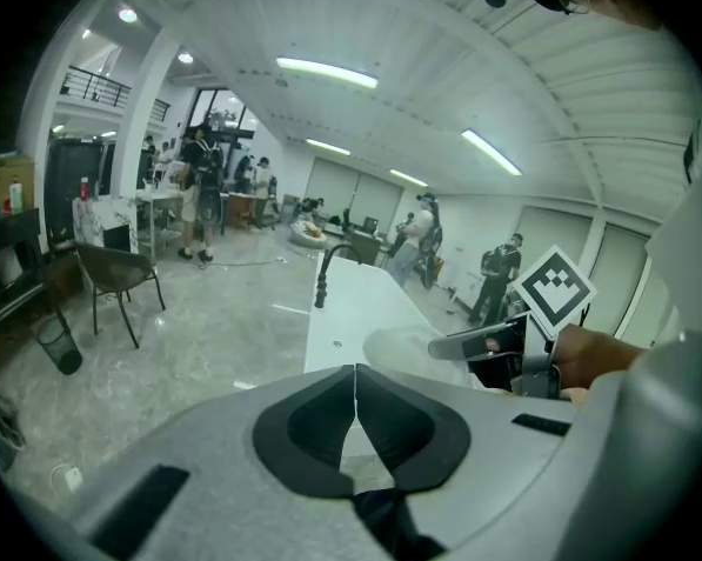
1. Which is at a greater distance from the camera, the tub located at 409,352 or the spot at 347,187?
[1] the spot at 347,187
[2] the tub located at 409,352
1
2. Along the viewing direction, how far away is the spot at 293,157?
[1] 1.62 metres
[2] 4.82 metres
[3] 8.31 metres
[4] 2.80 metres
2
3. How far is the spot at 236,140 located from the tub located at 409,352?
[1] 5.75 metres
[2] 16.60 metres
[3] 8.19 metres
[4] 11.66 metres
3
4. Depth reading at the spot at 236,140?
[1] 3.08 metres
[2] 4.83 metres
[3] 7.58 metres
2
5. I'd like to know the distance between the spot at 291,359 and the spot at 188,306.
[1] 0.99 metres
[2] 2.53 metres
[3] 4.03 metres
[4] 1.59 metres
1
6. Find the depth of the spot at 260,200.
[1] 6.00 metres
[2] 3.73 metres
2
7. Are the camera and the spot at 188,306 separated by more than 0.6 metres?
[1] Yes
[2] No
1
